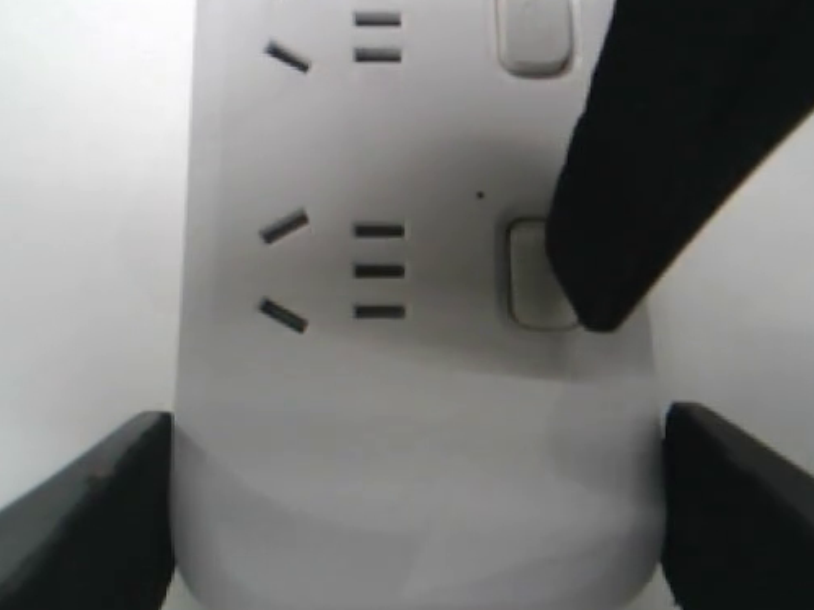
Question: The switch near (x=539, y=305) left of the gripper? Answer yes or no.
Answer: no

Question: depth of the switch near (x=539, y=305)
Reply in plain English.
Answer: Maybe 10.8 centimetres.

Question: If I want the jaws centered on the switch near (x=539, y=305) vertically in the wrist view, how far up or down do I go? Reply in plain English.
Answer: It's 3.1 centimetres up.

